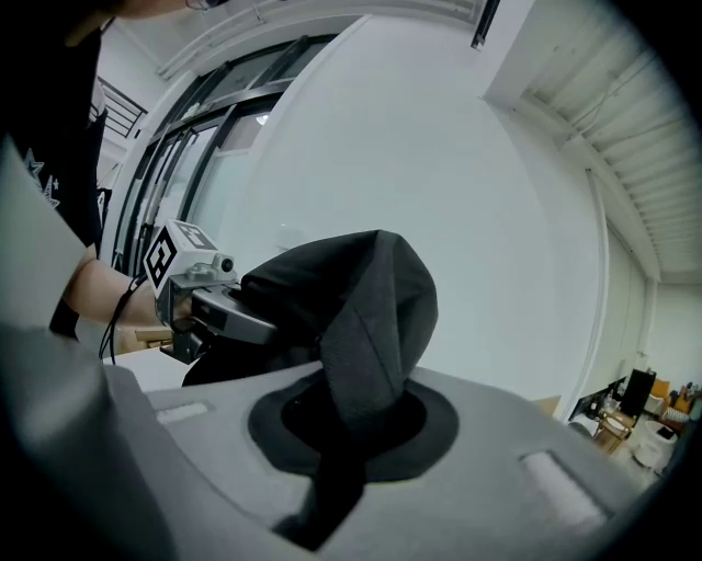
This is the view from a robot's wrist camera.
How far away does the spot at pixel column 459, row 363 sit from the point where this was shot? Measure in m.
0.534 m or so.

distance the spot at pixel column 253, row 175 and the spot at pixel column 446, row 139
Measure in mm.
~907 mm

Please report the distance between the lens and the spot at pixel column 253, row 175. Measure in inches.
25.2 in or so.

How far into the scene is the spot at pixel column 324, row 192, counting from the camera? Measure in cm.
The camera is 61.3 cm from the spot at pixel column 324, row 192.

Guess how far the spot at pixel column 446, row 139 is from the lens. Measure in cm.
Its depth is about 56.2 cm.

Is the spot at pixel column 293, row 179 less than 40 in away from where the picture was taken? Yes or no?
yes

